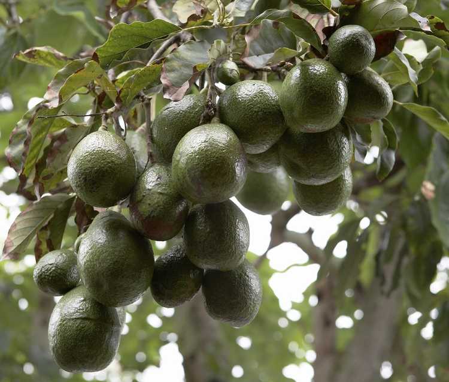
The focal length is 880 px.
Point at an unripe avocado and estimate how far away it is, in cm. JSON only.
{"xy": [115, 261], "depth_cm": 97.1}
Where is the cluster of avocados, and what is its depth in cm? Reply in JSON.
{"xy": [204, 195], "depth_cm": 94.3}
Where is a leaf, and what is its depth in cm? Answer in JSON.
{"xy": [131, 38], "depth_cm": 106.9}
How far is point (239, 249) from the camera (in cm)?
100.4
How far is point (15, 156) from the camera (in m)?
1.083
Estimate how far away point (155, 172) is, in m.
0.999
